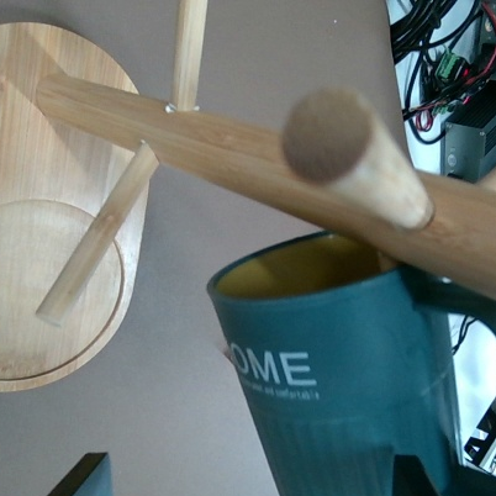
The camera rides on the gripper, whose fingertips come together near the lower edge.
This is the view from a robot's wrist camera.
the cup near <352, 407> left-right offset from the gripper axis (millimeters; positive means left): -32
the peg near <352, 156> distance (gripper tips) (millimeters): 133
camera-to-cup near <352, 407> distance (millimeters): 144
